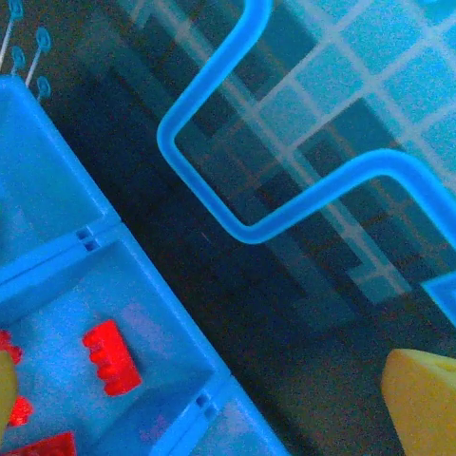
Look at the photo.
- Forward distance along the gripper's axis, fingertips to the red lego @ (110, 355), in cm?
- 18.0 centimeters
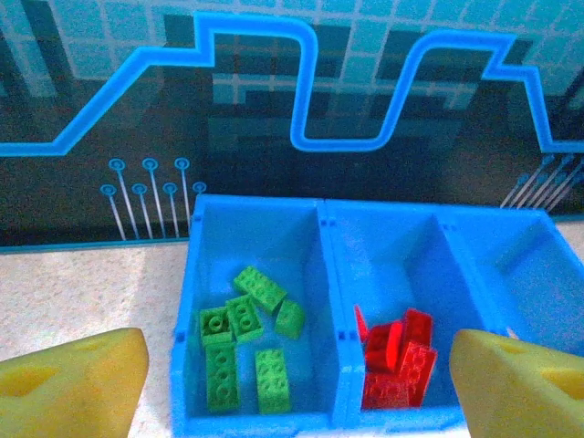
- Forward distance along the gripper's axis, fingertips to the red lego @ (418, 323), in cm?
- 26.4 centimeters
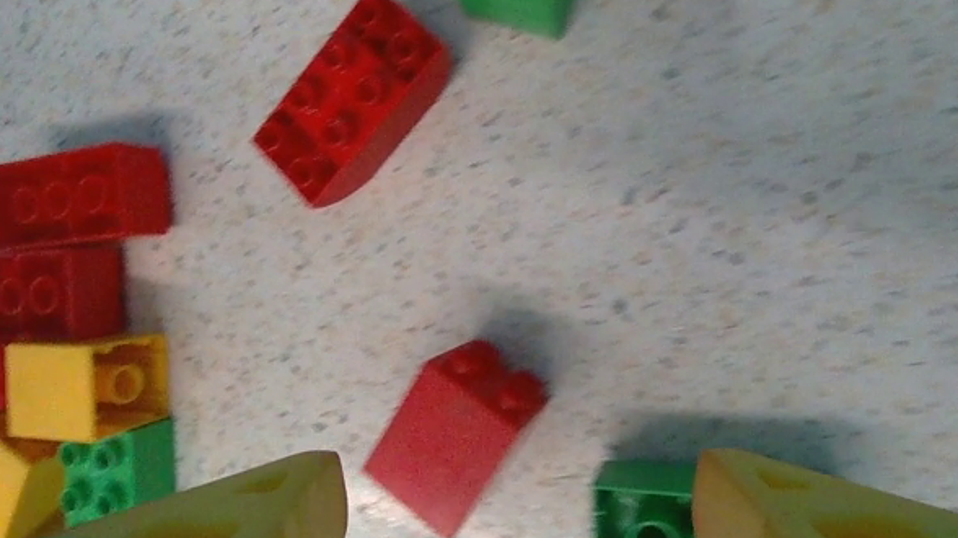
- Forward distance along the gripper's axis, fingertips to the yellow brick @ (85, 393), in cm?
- 9.5 centimeters
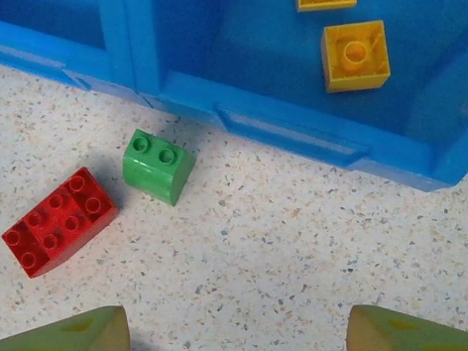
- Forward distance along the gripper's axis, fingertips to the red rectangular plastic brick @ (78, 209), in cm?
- 12.2 centimeters
